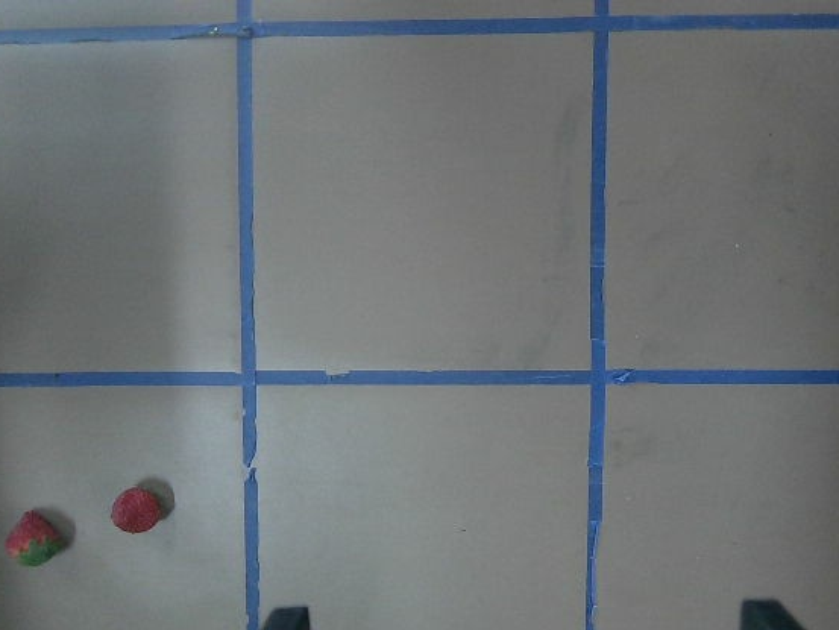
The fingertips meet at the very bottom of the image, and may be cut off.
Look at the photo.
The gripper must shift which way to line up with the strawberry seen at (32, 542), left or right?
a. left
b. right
a.

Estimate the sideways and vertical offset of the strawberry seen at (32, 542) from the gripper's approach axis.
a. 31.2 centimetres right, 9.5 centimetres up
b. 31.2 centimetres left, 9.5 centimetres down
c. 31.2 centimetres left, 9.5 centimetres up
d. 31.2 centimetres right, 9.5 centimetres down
b.

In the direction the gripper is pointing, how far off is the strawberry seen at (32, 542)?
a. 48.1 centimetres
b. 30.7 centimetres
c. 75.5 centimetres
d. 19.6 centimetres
b.

